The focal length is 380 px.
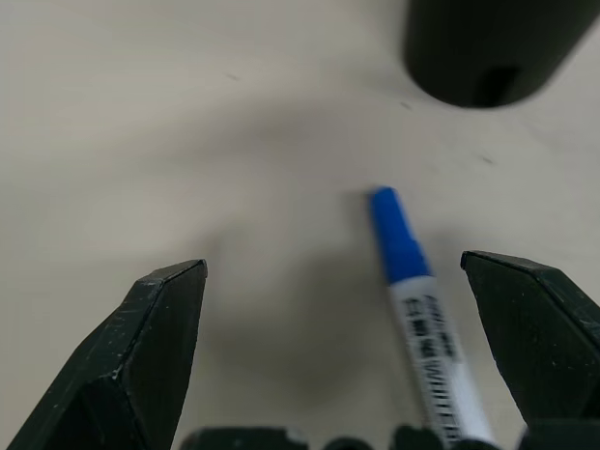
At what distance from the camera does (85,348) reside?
0.062 m

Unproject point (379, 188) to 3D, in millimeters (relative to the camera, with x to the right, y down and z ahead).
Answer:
(29, -13, 139)

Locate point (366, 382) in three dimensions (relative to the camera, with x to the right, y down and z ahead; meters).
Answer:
(0.021, 0.049, 0.117)

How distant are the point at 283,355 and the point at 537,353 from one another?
7.0cm

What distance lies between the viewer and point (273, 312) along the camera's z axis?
12.4 centimetres

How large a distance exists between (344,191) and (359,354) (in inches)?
2.27

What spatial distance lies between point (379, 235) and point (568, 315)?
0.225 ft

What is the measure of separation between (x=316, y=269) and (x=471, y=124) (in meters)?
0.087

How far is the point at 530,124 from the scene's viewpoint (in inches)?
5.91

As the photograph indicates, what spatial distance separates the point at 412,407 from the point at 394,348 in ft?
0.059

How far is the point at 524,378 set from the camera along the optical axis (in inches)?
3.07

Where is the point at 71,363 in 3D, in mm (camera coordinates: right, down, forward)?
(-37, 22, 60)

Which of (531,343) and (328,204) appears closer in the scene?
(531,343)

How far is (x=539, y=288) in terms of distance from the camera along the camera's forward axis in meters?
0.073

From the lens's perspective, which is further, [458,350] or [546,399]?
[458,350]

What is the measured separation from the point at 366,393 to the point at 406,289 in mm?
34

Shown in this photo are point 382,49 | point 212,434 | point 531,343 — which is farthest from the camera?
point 382,49

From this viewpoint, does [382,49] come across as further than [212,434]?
Yes

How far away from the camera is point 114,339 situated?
0.209 ft

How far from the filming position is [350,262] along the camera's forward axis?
13.2 cm

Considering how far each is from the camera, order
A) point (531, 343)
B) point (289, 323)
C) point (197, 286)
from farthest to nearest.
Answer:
1. point (289, 323)
2. point (197, 286)
3. point (531, 343)

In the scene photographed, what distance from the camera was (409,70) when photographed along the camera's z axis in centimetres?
16.3

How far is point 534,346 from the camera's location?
0.074 meters
